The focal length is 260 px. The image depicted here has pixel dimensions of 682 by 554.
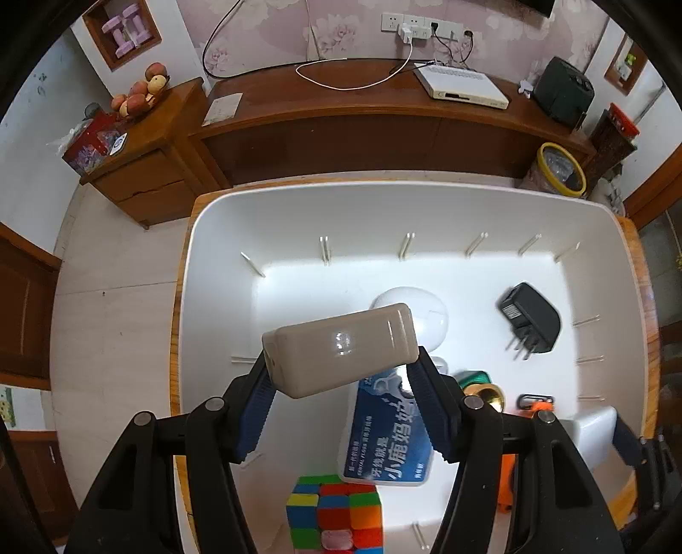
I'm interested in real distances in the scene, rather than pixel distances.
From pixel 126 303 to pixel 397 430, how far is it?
125.4 cm

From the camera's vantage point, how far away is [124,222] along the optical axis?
101.9 centimetres

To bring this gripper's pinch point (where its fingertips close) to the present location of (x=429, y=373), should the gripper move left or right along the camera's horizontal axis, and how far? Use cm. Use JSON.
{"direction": "right", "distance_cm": 3.3}

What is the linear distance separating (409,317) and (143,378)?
1.14 meters

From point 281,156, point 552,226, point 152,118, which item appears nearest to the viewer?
point 552,226

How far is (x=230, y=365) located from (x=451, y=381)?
12.5 centimetres

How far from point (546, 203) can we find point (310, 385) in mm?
180

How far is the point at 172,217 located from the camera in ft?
3.17

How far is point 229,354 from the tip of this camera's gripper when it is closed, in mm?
71

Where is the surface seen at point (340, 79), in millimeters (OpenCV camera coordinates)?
(-5, -723, 717)

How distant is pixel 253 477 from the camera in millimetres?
143

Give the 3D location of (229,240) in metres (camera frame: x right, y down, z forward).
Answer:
(-0.067, -0.027, 0.147)

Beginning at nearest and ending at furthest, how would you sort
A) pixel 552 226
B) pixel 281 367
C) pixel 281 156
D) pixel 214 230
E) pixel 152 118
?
pixel 281 367, pixel 214 230, pixel 552 226, pixel 152 118, pixel 281 156

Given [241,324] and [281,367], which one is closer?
[281,367]

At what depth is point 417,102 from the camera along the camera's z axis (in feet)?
2.19

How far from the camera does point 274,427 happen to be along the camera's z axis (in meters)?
0.17

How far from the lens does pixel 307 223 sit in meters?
0.15

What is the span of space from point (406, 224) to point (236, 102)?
92.6 centimetres

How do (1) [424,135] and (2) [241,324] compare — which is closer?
(2) [241,324]

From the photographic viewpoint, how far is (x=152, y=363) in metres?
0.81

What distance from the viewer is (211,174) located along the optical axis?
2.877ft

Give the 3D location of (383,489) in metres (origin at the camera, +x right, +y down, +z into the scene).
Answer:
(0.031, 0.153, 0.150)

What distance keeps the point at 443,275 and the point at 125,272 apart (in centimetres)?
133.1

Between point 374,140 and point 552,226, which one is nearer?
point 552,226

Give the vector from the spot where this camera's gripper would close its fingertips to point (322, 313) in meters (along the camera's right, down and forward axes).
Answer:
(-0.014, -0.014, 0.060)

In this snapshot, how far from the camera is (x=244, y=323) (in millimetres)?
174

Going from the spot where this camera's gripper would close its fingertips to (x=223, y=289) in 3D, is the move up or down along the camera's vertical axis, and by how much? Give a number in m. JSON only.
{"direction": "up", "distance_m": 0.032}
